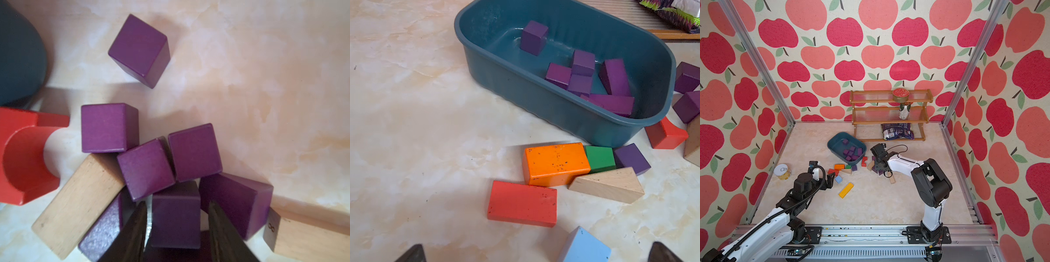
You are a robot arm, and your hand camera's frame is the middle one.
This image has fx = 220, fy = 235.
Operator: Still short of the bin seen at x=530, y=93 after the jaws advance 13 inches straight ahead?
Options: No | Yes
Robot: No
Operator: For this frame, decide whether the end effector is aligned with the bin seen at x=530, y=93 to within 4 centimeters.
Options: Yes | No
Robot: Yes
